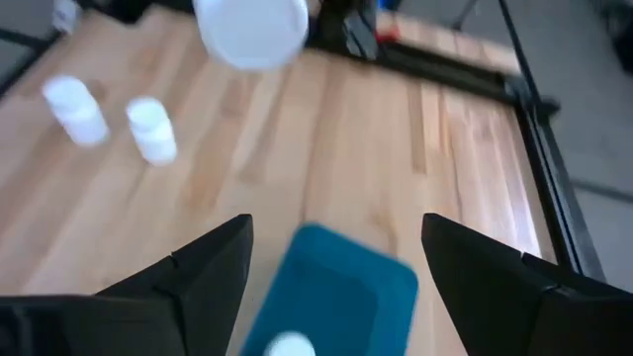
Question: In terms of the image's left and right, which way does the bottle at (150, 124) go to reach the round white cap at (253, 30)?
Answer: Right

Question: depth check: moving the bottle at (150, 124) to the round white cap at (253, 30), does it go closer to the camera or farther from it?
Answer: Closer

